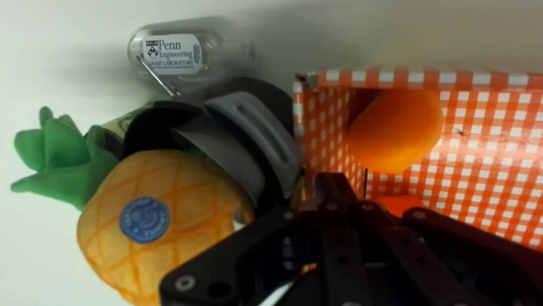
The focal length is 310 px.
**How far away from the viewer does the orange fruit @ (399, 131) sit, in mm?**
~180 mm

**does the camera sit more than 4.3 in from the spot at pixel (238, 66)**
Yes

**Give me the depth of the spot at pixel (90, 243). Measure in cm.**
~13.4 cm

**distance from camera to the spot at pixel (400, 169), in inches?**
~7.7 in

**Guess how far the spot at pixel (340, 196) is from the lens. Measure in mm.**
~139 mm

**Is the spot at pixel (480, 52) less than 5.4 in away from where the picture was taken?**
No

